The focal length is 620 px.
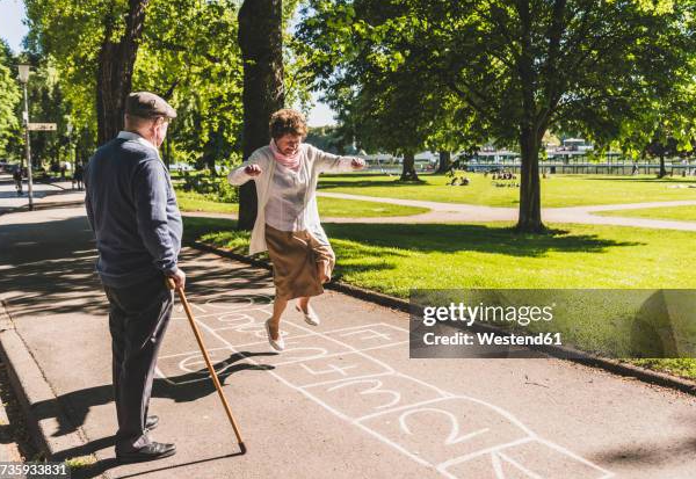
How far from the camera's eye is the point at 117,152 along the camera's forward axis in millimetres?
3694

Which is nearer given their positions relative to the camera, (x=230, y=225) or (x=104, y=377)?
(x=104, y=377)

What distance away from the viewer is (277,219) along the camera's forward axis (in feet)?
18.9

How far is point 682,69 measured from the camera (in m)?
17.4

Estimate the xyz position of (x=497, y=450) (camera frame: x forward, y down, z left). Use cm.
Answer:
(403, 137, -97)

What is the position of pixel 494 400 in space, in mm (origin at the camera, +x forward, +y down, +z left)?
(4875, 1267, -1153)

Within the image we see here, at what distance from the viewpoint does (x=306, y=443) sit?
415cm

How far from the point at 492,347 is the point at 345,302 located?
2600 millimetres

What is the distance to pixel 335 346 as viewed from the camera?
634 centimetres

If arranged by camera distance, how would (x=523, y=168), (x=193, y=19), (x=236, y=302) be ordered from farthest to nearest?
(x=523, y=168) → (x=193, y=19) → (x=236, y=302)

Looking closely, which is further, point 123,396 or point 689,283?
point 689,283

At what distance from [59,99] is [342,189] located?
111ft

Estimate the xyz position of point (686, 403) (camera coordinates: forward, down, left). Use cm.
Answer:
(479, 126, -261)

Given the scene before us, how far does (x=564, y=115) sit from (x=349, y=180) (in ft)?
141

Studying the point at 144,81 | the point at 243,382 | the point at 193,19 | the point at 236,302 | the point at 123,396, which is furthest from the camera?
the point at 144,81

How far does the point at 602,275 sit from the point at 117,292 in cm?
866

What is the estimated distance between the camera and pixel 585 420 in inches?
177

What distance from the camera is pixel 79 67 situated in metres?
27.7

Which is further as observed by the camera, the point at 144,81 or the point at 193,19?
the point at 144,81

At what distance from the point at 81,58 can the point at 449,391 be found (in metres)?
25.7

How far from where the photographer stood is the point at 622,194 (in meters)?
37.2

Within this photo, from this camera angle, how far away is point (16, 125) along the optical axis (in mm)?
52214

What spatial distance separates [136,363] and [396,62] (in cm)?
1428
